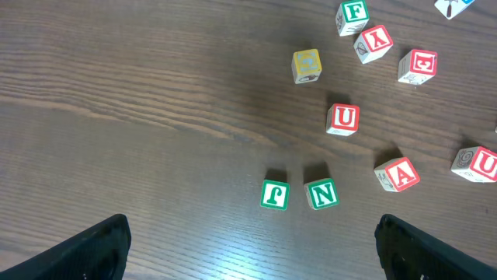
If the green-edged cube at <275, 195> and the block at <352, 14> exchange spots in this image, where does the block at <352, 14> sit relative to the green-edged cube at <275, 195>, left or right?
Left
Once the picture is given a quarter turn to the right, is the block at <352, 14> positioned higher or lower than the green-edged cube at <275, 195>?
Lower
